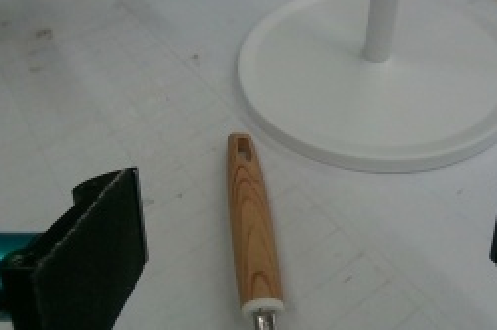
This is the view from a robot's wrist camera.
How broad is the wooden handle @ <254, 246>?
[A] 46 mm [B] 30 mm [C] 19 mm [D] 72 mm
[C] 19 mm

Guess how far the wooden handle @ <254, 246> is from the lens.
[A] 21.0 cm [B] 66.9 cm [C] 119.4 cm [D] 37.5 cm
[A] 21.0 cm

